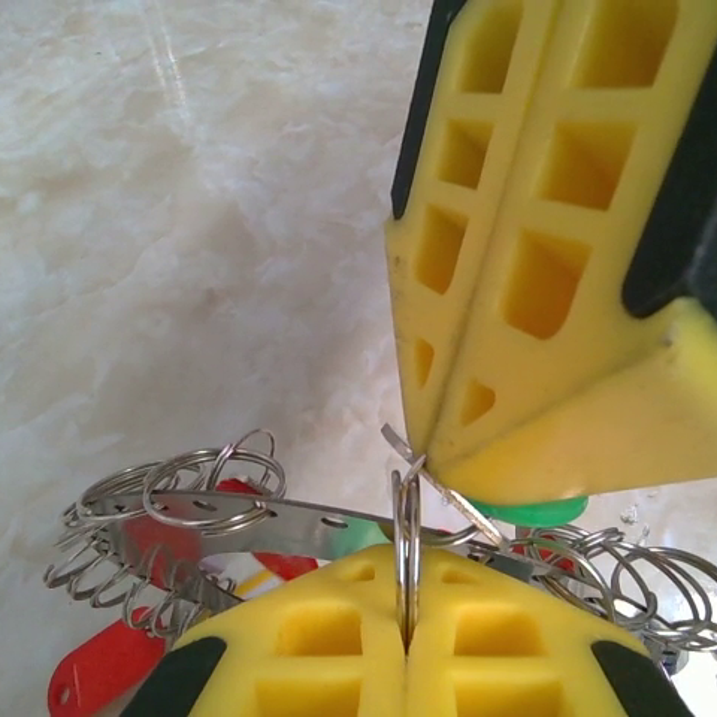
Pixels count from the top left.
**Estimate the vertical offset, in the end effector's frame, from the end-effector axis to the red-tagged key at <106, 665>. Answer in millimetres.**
104 mm down

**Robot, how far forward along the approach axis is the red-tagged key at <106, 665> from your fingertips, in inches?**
About 2.4 in

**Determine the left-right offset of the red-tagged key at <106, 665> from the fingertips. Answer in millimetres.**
101 mm left

